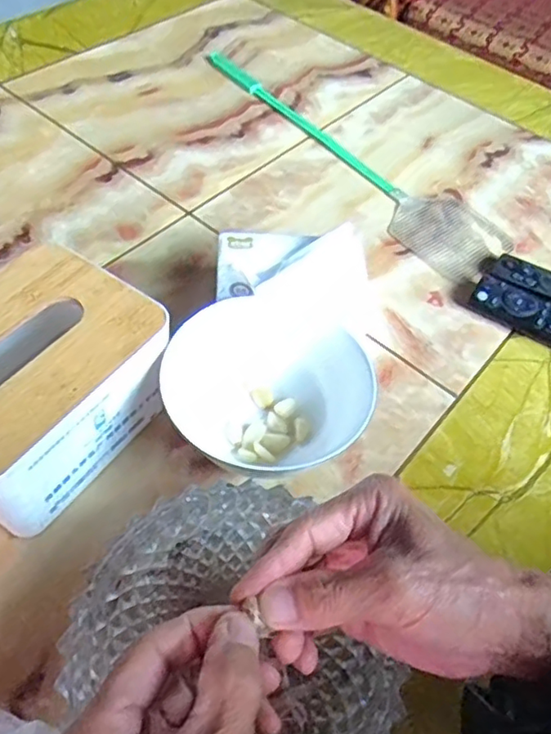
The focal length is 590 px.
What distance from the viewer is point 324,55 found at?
0.808 metres

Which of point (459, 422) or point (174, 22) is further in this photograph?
point (174, 22)

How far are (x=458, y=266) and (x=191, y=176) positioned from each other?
29.4cm

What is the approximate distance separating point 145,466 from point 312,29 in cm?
73.6

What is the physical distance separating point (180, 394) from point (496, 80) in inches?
27.15

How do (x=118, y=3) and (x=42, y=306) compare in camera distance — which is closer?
(x=42, y=306)

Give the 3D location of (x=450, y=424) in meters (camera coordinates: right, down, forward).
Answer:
(0.138, 0.046, 0.467)

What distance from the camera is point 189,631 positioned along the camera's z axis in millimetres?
248

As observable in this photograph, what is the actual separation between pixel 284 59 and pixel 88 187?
14.48 inches

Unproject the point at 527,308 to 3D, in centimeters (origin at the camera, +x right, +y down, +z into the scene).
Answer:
(22.7, -5.3, 53.0)

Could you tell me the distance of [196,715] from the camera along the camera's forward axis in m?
0.218

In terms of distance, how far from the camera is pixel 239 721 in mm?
216

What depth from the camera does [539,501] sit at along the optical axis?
434 mm

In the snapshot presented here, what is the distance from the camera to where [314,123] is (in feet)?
2.328

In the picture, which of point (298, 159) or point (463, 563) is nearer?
point (463, 563)

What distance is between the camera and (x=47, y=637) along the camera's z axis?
35.3 centimetres

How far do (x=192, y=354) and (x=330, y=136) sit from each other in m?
0.377

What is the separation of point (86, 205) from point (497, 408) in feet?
1.404

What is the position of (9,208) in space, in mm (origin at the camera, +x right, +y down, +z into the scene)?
(-255, -152, 565)

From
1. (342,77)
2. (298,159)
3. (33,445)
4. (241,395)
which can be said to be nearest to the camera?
(33,445)

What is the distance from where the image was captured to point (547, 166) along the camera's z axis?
699mm

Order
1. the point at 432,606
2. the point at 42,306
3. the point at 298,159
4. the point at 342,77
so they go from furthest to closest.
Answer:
the point at 342,77, the point at 298,159, the point at 42,306, the point at 432,606

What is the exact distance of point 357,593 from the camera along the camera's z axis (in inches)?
9.90
